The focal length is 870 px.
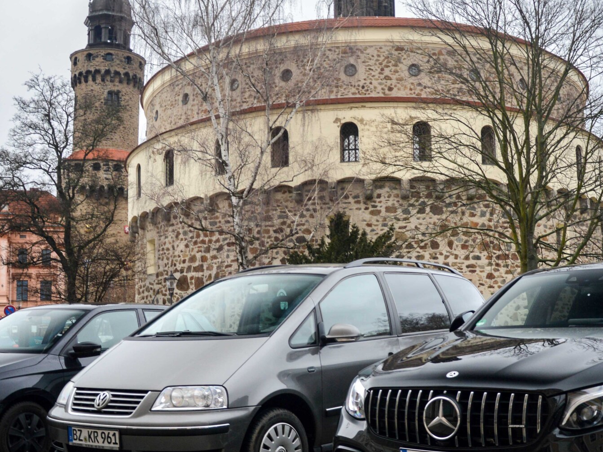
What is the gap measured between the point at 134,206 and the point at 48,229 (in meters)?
6.42

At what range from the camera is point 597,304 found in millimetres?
5598

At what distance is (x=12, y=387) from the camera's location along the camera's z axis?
321 inches

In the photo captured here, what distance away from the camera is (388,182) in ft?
102

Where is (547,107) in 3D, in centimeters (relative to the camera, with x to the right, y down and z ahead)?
(657, -317, 2281)

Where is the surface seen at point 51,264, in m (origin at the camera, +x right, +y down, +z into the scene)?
(-12.53, 1.99, 45.33)

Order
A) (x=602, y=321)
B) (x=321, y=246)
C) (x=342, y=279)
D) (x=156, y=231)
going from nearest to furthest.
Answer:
1. (x=602, y=321)
2. (x=342, y=279)
3. (x=321, y=246)
4. (x=156, y=231)

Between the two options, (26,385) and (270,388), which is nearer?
(270,388)

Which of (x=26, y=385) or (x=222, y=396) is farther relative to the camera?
(x=26, y=385)

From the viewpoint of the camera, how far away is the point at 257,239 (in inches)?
1221

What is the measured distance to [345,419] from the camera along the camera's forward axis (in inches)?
203

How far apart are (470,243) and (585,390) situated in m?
26.9

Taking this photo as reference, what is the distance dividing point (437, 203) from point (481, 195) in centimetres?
173

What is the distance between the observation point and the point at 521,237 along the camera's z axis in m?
22.4

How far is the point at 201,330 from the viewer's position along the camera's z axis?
23.4 ft

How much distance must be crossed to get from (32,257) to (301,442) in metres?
43.0

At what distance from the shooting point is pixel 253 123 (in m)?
31.8

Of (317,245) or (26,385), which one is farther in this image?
(317,245)

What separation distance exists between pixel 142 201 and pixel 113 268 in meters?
8.89

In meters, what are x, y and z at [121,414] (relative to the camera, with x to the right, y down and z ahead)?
(-1.27, 1.35, 6.27)

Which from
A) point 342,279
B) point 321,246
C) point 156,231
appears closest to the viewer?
point 342,279

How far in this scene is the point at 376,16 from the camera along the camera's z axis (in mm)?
44246

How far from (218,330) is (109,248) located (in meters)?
41.0
